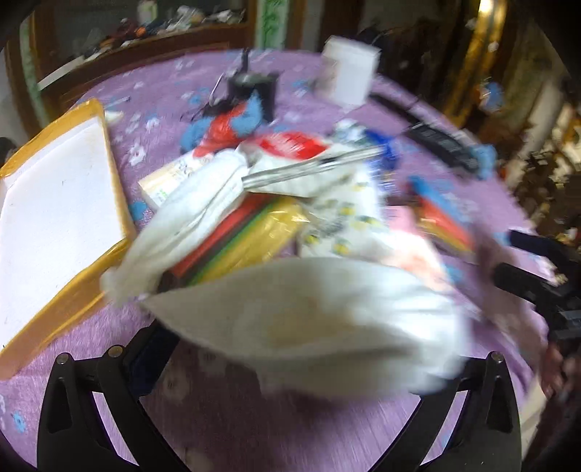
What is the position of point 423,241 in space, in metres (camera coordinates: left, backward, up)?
(-0.100, -0.132, -0.003)

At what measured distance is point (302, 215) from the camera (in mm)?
126

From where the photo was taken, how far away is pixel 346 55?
0.228 metres

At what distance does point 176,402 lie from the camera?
90 millimetres

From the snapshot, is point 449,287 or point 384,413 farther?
point 449,287

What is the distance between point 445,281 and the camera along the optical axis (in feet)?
0.382

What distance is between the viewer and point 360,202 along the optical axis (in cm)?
11.2

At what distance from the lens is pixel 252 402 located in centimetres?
9.5

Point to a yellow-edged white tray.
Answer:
(55,218)

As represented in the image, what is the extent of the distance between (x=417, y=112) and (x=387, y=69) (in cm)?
307.9

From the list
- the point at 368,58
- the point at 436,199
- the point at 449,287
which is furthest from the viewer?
the point at 368,58

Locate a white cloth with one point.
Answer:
(308, 320)

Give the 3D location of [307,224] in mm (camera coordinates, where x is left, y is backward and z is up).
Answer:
(-16, -129, 8)

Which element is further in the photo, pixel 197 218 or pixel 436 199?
pixel 436 199

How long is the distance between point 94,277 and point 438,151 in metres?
0.389

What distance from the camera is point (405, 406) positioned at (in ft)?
0.299

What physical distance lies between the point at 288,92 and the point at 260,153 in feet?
0.873

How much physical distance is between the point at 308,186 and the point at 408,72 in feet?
11.209

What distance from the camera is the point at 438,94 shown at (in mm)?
1335
